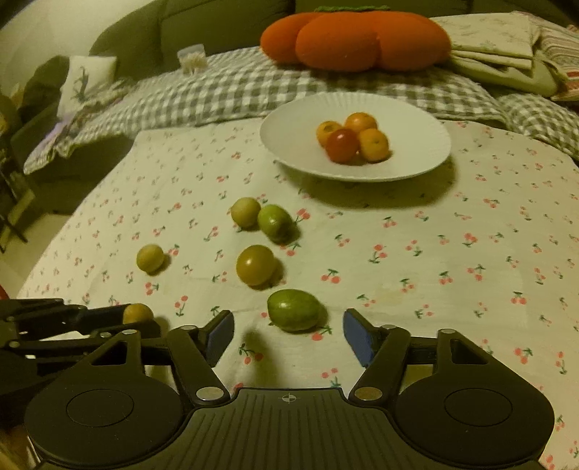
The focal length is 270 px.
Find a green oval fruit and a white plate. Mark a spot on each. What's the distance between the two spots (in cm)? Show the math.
Green oval fruit: pixel (294, 309), depth ~ 16.1 cm
White plate: pixel (289, 145), depth ~ 27.8 cm
Gap across the image ~ 15.0 cm
Depth gap = 27.8 - 16.1 = 11.7 cm
Total distance = sqrt(gap across the image**2 + depth gap**2) = sqrt(15.0**2 + 11.7**2) = 19.0 cm
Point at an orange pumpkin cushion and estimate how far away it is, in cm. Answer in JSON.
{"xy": [354, 39], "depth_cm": 29.1}
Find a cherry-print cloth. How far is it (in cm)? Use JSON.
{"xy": [433, 253], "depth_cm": 19.0}
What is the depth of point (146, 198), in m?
0.312
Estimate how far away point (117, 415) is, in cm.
4.2
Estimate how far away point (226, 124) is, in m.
0.407
